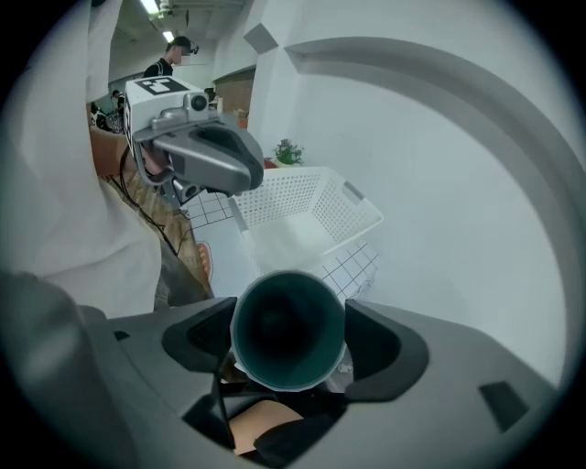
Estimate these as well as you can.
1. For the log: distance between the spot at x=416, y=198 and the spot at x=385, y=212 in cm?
It comes to 15.1 cm.
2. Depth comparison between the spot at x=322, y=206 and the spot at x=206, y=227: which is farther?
The spot at x=322, y=206 is farther.
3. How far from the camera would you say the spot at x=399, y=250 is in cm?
Close to 52.6 cm.
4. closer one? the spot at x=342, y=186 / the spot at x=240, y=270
Going with the spot at x=240, y=270.
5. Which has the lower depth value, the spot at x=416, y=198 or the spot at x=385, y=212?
The spot at x=416, y=198, by the look of it.
